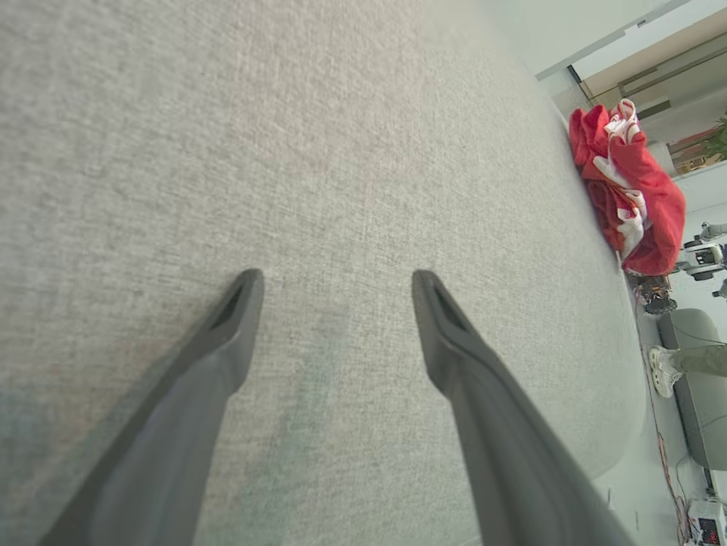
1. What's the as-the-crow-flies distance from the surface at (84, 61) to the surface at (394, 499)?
0.169 m.
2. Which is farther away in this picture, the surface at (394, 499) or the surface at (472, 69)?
The surface at (472, 69).
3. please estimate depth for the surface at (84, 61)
0.074 m.
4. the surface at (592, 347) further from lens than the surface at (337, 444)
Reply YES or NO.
YES.
